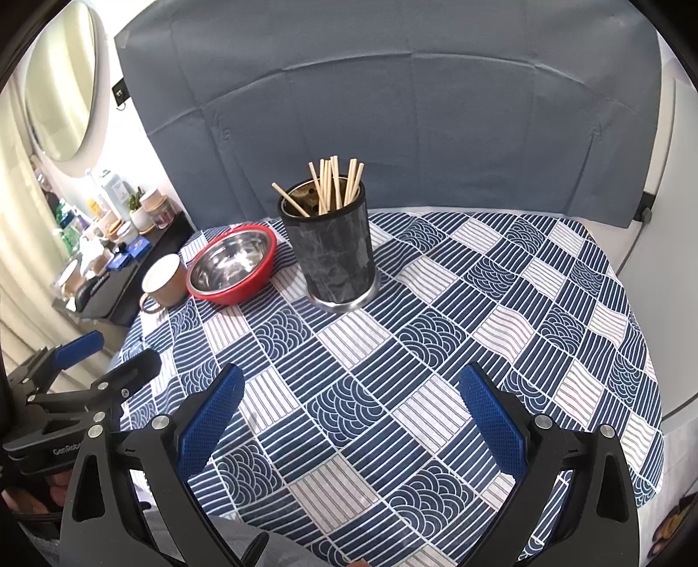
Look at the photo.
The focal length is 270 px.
Prompt: Which is closer to where the photo was taken from, the chopsticks seen at <333, 183> or point <252, 220>?
Response: the chopsticks seen at <333, 183>

Prompt: Is point <186, 354> more distant from the camera than 90cm? Write 1 for yes and 0 for no.
Response: 0

Prompt: Is it point <306, 306> or point <483, 412> that's closer to the camera?
Response: point <483, 412>

Prompt: For this image, determine the depth of point <538, 149>.
Response: 35.2cm

